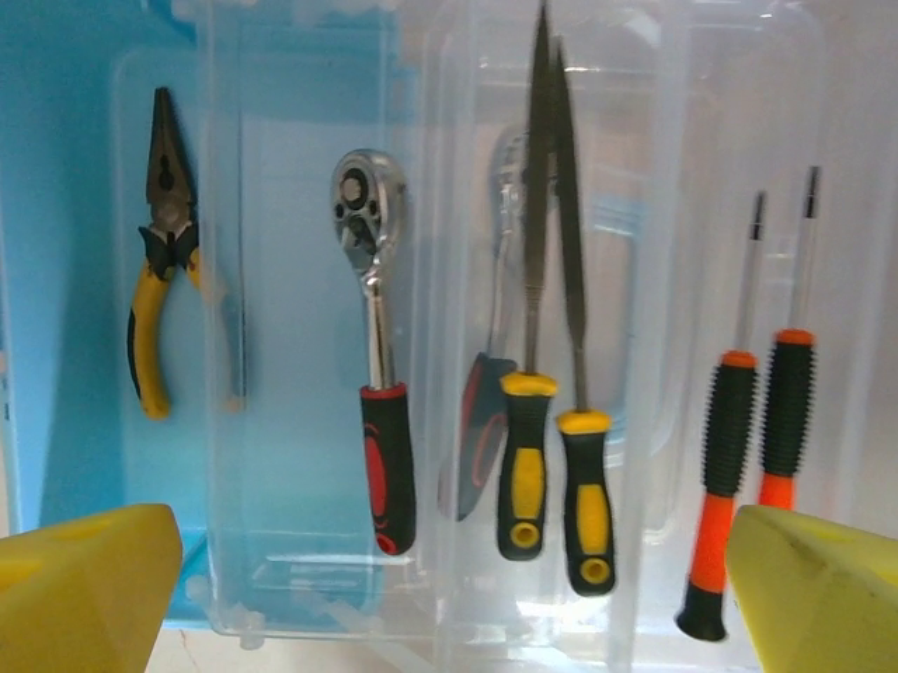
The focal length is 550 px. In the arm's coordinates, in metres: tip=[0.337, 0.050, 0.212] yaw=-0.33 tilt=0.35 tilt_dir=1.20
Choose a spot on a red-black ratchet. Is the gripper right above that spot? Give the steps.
Red-black ratchet: at (380, 422)
Going straight down, the gripper lands at: (448, 394)
Offset right in the picture: about -0.024 m
Offset up in the picture: about -0.009 m
Picture right, in the arm's axes = (cos(yaw), sin(yaw)) = (cos(-0.33), sin(-0.33)) = (0.946, -0.324)
Picture up, in the arm's axes = (-sin(yaw), cos(yaw)) = (0.324, 0.946)
Move = offset right * picture right + offset up * picture up = -0.024 * (0.946, -0.324) + (-0.009) * (0.324, 0.946) = (-0.026, -0.001) m
New position = tip + move = (0.337, 0.050) + (-0.026, -0.001) = (0.311, 0.049) m
Length of the move = sqrt((-0.026)^2 + (-0.001)^2) = 0.026 m
Lined up (within 0.02 m)? 0.026 >= 0.02, so no
